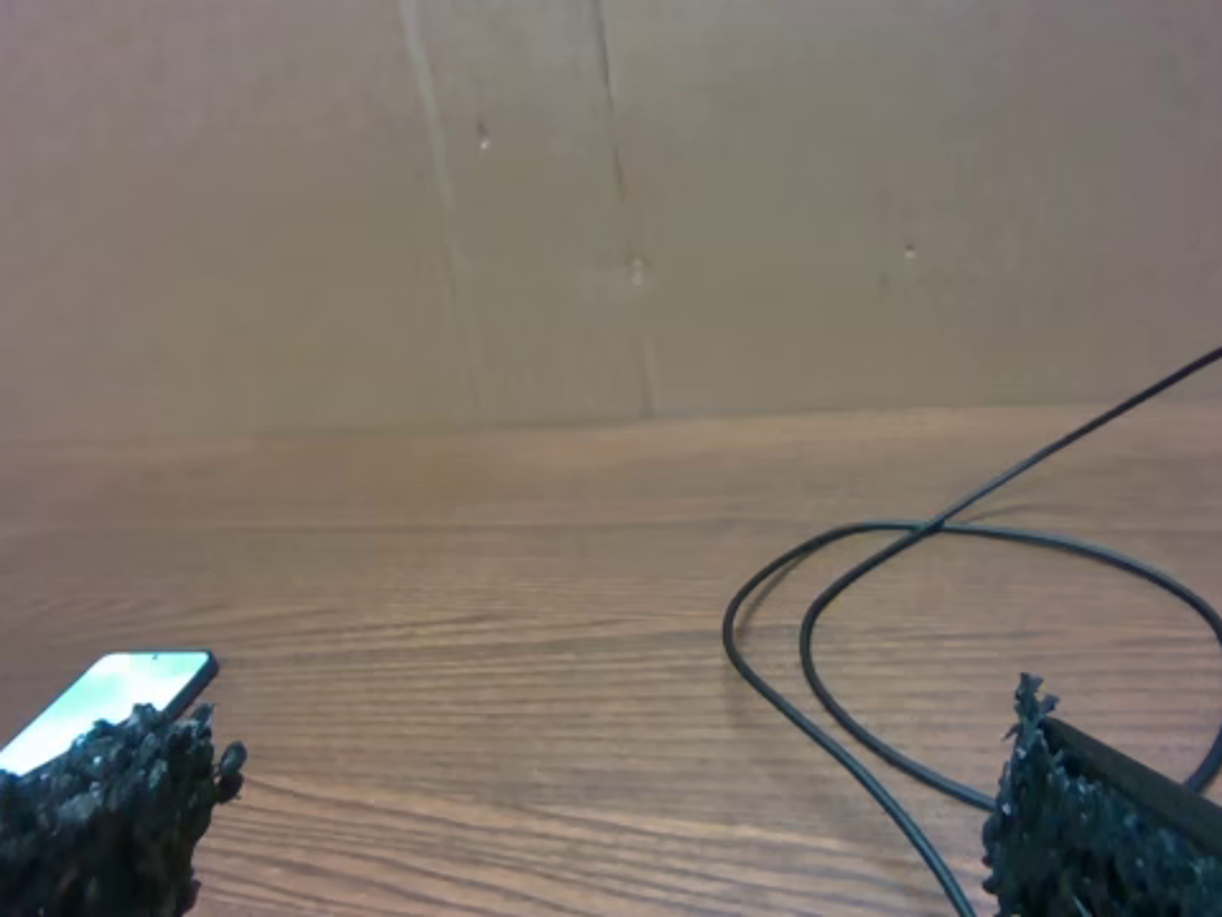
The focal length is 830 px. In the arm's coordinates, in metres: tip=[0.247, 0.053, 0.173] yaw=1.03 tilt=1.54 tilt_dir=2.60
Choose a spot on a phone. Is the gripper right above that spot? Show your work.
Phone: at (128, 678)
Spot straight below the gripper: below the image
Offset right in the image ≈ -0.285 m
Offset up in the image ≈ 0.264 m
Image right, in the arm's axes = (cos(yaw), sin(yaw)) = (cos(1.03), sin(1.03)) = (0.515, 0.857)
Image up, in the arm's axes = (-sin(yaw), cos(yaw)) = (-0.857, 0.515)
Move = offset right × image right + offset up × image up = -0.285 × (0.515, 0.857) + 0.264 × (-0.857, 0.515) = (-0.373, -0.108) m
Goal = tip + move = (0.247, 0.053) + (-0.373, -0.108) = (-0.126, -0.055) m
Distance to move = √((-0.373)² + (-0.108)²) = 0.388 m
Lined up (within 0.02 m)? 0.388 ≥ 0.02, so no
